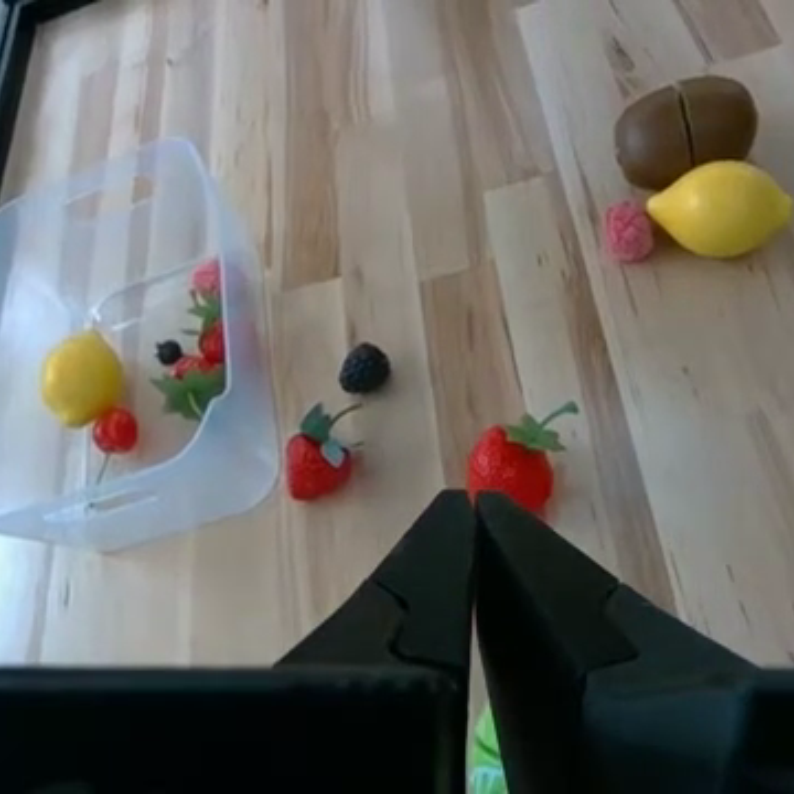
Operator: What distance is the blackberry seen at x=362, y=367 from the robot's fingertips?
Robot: About 24.6cm.
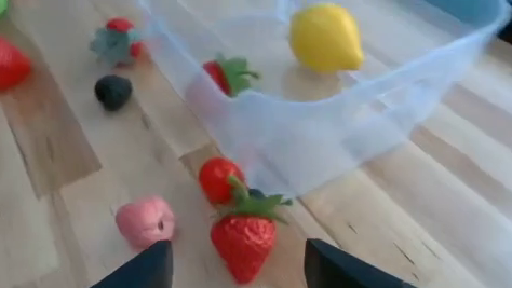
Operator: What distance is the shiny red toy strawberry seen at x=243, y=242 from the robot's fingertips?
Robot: About 6.0cm.
